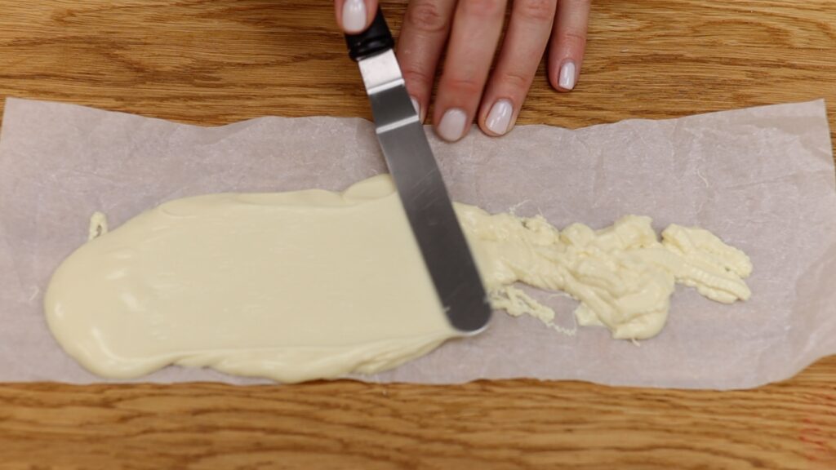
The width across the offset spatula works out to 0.7 in.
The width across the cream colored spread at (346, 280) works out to 2.7 in.
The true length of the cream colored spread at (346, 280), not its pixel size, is 10.8 in.
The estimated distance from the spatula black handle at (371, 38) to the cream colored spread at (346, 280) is 3.8 in.
